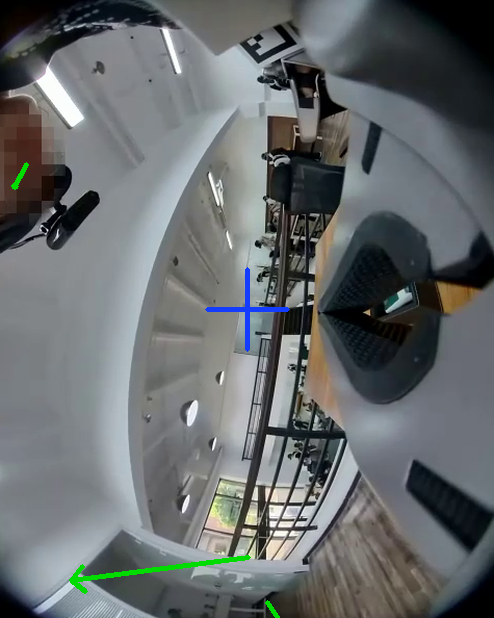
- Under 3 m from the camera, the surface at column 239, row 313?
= No.
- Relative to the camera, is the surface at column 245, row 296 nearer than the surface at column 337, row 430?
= No.
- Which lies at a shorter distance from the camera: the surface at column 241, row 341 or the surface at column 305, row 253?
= surface at column 305, row 253
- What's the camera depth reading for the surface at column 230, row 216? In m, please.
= 5.74
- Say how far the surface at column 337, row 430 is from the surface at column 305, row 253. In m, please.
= 1.55
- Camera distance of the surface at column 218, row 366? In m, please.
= 6.16
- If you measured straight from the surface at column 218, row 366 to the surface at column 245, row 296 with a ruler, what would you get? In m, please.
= 3.20
